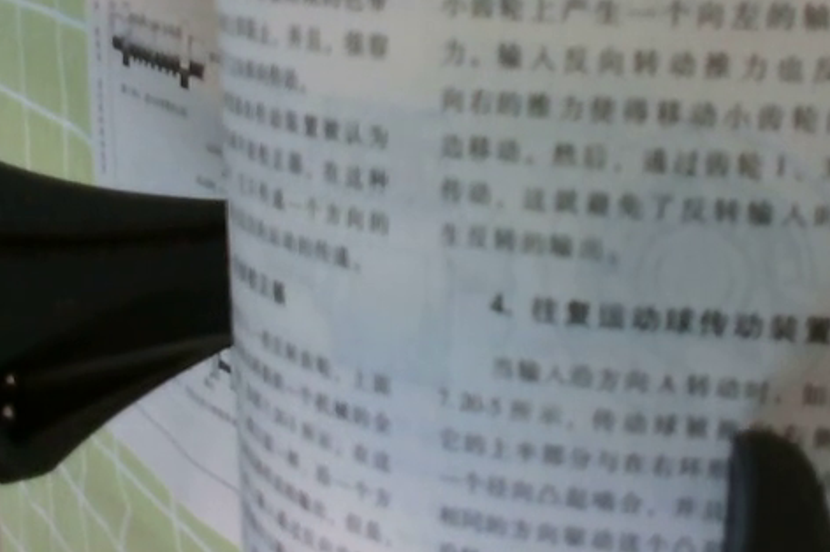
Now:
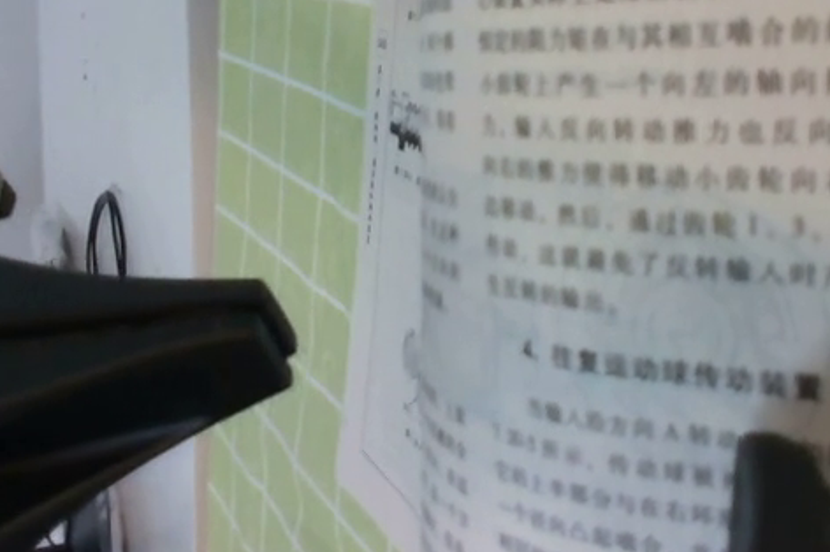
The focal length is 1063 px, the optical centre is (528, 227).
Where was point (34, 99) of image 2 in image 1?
out of view
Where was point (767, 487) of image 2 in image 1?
on the gripper
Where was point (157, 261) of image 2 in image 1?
out of view
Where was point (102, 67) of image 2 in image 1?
out of view
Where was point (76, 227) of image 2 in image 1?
out of view
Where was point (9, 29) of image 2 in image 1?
out of view
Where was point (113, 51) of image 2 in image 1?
out of view
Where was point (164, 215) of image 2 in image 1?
out of view
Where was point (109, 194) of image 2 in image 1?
out of view
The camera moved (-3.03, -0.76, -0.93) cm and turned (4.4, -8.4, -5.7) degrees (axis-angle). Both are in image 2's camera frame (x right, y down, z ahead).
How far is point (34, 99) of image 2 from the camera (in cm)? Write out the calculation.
Match in image 1: out of view, so can't triangulate
Depth ≈ 100.9 cm
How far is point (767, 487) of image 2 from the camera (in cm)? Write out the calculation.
Match in image 1: it moves with the camera, so can't triangulate
Depth ≈ 10.1 cm
